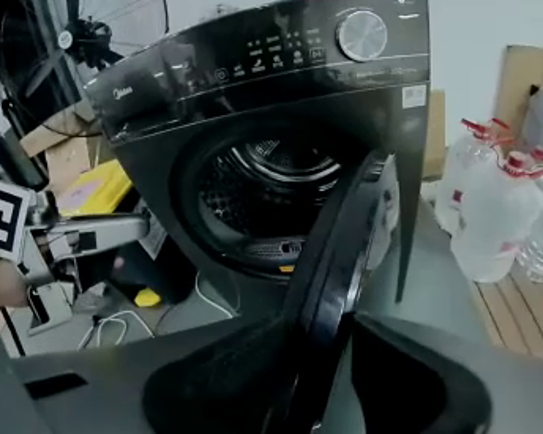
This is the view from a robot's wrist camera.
Query: Camera distance of point (441, 87) (cm)? Number only.
Result: 84.0
Query: What depth would a depth sensor at the camera report for point (103, 115) (cm)? Number only.
Result: 39.7
Query: I'd like the distance from the camera to point (471, 24). Report lengths in cm. Number only.
Result: 61.4
Query: Using depth, how far is point (441, 87) from point (103, 115) (cm)? Number only.
Result: 126.0
Query: please estimate depth for point (455, 153)
Report lengths in cm. Number only.
Result: 77.6
Query: What depth does the camera see point (193, 174) at (cm)? Number only.
Result: 45.9
Query: What's the length of the vector from point (455, 153) to point (471, 24) (cm)? Number only.
Result: 61.8
Query: Under 30 centimeters from the camera, point (515, 250)?
Result: no
